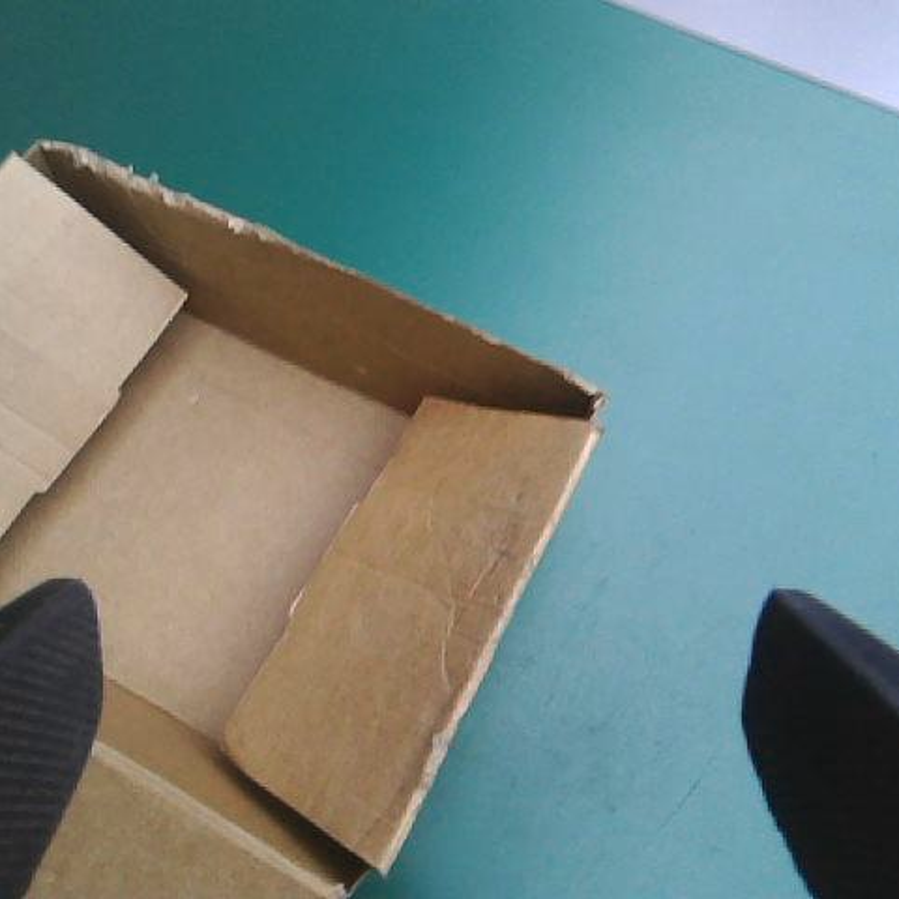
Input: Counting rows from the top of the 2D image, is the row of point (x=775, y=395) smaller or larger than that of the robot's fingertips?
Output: Smaller
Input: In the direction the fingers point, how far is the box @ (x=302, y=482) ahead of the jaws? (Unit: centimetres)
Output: Around 31.6 cm
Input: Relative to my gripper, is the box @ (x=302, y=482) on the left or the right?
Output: Left
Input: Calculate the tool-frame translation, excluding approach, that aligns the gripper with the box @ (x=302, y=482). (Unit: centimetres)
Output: 5.9 cm to the left, 12.6 cm down
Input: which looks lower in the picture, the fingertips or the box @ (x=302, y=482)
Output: The fingertips
